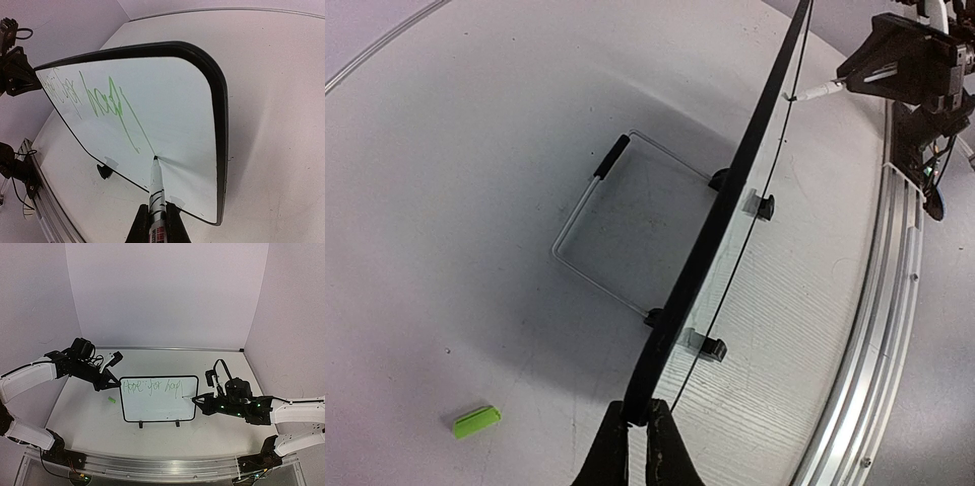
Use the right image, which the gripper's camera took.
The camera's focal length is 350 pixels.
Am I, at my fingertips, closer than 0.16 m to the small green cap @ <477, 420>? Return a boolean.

False

